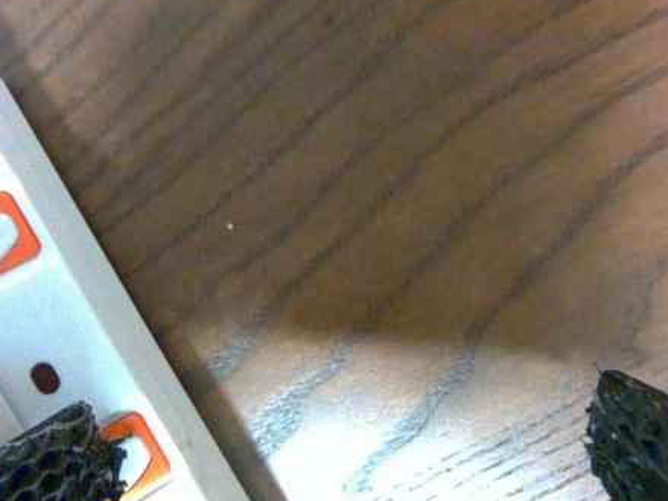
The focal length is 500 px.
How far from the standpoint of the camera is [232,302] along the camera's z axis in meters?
0.122

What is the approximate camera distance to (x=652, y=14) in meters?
0.110

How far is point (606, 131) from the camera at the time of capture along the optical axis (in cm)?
11.3

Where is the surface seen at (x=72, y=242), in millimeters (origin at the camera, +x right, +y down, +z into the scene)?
(-60, -2, 111)

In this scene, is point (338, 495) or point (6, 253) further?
point (338, 495)

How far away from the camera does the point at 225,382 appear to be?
12.3 centimetres

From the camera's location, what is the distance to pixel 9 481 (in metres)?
0.071

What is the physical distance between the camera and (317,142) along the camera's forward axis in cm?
11.7

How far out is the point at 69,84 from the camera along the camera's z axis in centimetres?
12.0

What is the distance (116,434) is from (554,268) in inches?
4.13

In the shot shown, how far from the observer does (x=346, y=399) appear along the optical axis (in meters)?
0.122

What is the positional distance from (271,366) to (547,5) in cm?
10.6

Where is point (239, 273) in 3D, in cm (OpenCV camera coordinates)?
(-2.3, 0.6, 12.1)

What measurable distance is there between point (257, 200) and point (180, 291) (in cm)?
3.0

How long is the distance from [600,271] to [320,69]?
8.0cm

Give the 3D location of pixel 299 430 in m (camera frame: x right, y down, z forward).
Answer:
(-0.009, 0.045, 0.123)

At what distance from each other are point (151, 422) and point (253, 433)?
0.027m

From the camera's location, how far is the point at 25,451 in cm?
7.5
